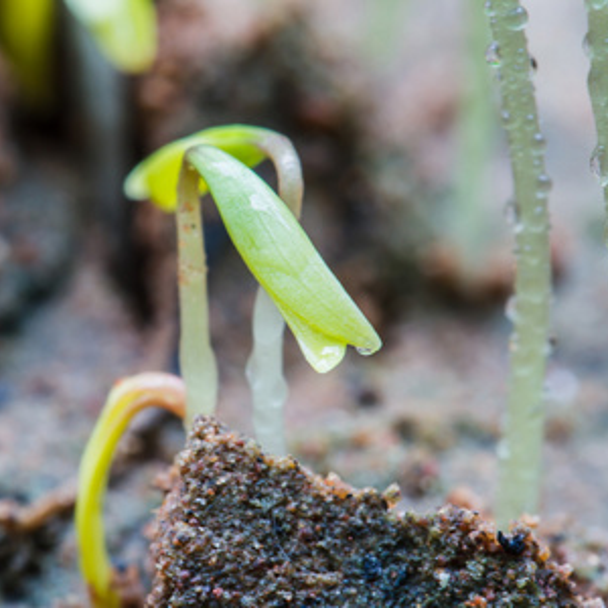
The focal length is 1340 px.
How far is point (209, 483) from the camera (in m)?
0.087
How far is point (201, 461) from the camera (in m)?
0.087
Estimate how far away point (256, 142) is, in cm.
9.5
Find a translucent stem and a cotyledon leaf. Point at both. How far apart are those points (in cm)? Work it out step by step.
Translucent stem: at (270, 319), depth ≈ 9.5 cm
Cotyledon leaf: at (284, 262), depth ≈ 8.6 cm
Difference across the image ≈ 0.4 cm
Depth difference = 9.5 - 8.6 = 0.9 cm
Total distance = √(difference across the image² + depth difference²) = √(0.4² + 0.9²) = 1.0 cm
